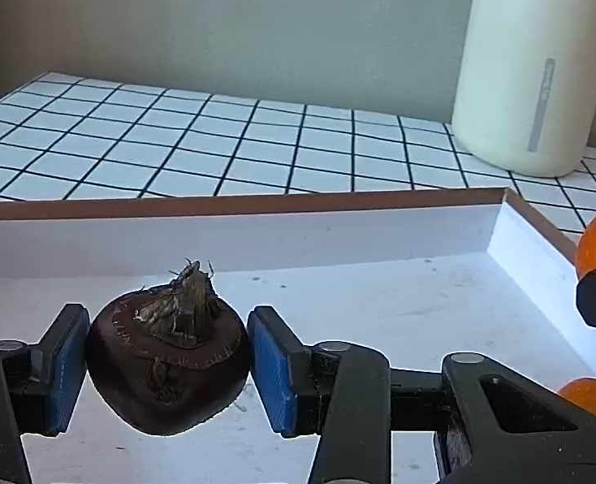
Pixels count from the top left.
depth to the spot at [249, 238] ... 32.8 centimeters.
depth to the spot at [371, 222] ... 34.8 centimeters.
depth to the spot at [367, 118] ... 59.0 centimeters.
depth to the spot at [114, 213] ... 29.9 centimeters.
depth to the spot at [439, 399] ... 10.0 centimeters.
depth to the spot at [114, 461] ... 21.7 centimeters.
